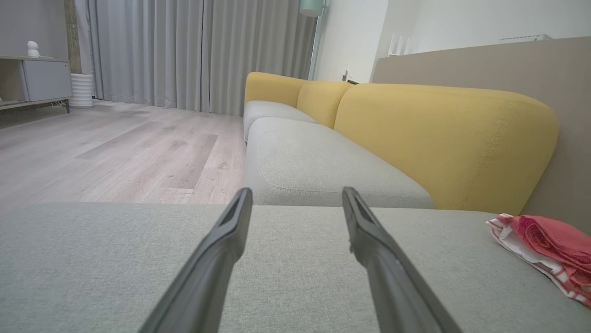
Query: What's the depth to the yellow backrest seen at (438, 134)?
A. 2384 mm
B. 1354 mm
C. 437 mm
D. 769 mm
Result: D.
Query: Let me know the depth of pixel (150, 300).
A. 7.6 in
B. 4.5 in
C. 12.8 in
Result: A.
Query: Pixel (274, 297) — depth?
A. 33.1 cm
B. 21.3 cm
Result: B.
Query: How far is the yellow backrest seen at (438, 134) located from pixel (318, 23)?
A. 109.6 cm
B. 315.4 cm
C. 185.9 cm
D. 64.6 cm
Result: B.
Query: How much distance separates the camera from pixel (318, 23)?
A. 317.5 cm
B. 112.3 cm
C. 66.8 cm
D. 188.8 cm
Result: A.
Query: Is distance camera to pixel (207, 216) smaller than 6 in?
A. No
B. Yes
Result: A.
